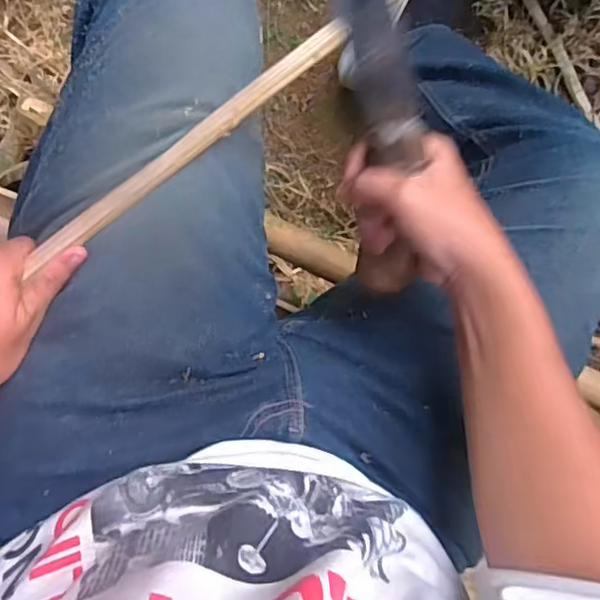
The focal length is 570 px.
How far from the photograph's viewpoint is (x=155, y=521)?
31.4 centimetres

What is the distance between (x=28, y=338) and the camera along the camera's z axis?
0.347m

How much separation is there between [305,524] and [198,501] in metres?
0.059

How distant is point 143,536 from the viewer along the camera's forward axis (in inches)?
11.90

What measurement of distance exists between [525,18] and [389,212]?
742 millimetres

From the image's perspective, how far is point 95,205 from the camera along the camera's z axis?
34.2 cm

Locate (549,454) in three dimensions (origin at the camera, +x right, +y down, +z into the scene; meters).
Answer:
(0.138, 0.081, 0.362)

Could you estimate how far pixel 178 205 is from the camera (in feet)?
1.127

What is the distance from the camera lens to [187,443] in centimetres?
36.3

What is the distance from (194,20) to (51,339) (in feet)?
0.721

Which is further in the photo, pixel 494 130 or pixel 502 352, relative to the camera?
pixel 494 130

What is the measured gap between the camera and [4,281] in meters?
0.326

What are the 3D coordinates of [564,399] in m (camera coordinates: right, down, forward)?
(0.148, 0.051, 0.361)

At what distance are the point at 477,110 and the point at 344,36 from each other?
0.338 m

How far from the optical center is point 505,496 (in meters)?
0.372

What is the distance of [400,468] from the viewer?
434 mm

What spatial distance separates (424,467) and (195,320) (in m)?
0.204

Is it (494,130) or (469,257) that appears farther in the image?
(494,130)

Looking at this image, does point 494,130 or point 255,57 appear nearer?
point 255,57

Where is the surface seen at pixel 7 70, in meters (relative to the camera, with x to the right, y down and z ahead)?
(-0.452, -0.354, 0.776)

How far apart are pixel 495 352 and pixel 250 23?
0.850ft
